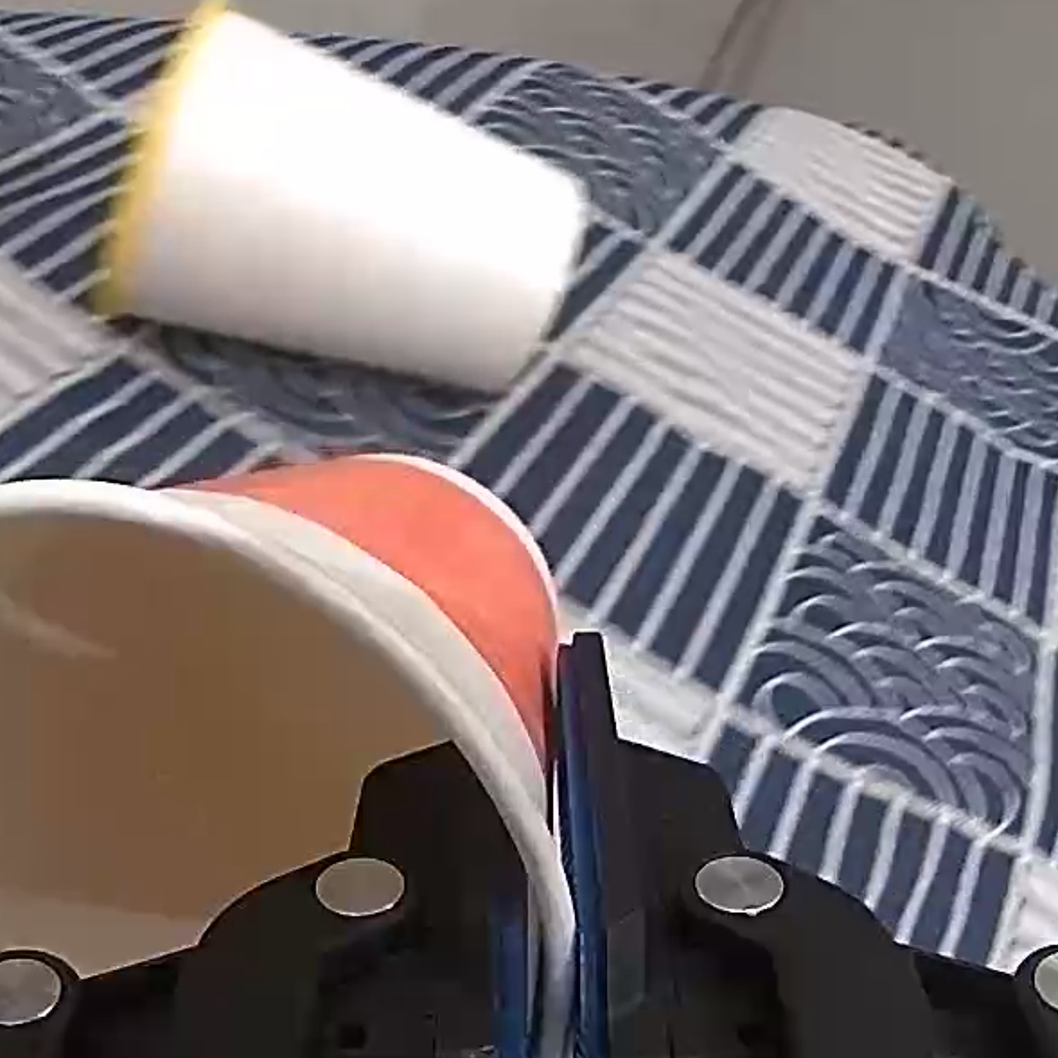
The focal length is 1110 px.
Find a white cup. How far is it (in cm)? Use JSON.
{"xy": [295, 200], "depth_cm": 20.9}
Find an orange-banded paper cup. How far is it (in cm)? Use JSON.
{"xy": [85, 710], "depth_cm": 10.9}
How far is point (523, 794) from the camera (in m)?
0.08
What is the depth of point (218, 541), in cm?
8.0
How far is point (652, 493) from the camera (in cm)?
25.2
